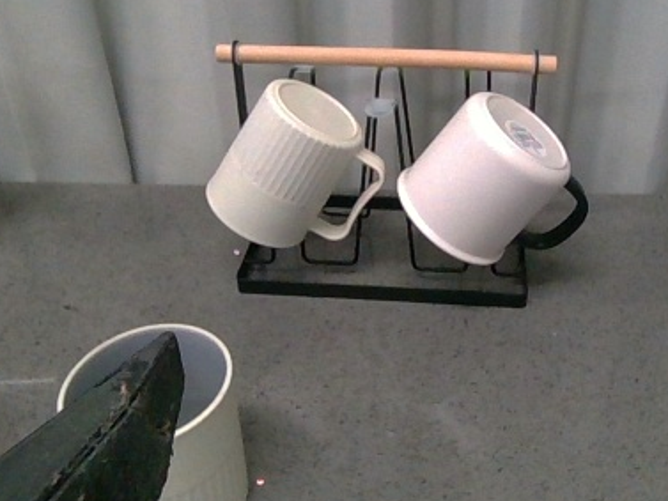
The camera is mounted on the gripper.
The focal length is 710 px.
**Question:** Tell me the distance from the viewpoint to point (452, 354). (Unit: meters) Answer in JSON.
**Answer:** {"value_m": 0.496}

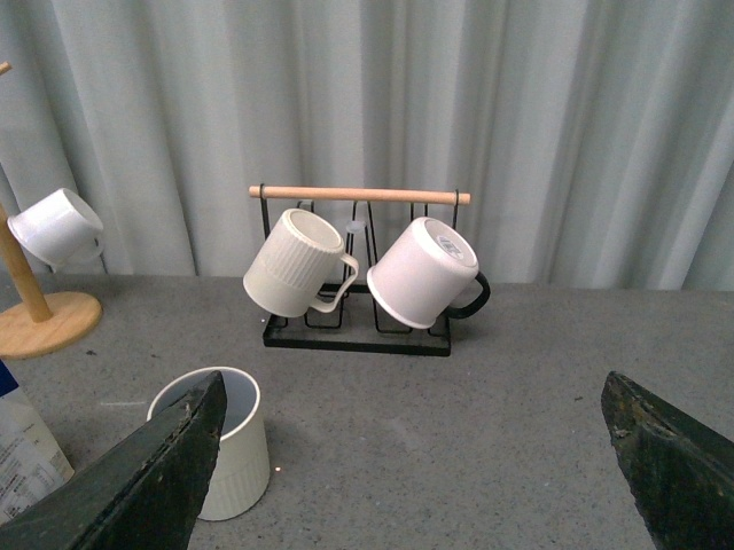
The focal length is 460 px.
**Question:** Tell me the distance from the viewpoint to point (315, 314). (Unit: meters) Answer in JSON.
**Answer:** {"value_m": 0.600}

